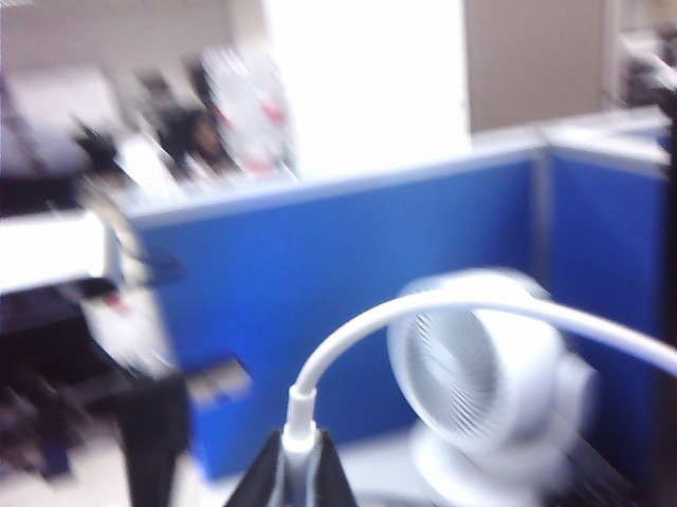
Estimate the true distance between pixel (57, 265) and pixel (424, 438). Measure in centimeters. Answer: Pixel (57, 265) and pixel (424, 438) sit about 65.4 cm from each other.
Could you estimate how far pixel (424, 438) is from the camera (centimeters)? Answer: The distance from the camera to pixel (424, 438) is 70.9 cm.
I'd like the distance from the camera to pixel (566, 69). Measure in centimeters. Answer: The camera is separated from pixel (566, 69) by 155.6 cm.
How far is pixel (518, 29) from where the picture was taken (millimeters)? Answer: In camera coordinates, pixel (518, 29) has a depth of 1573 mm.
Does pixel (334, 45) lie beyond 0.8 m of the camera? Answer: Yes
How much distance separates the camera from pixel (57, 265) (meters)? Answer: From where the picture was taken, pixel (57, 265) is about 0.150 m away.
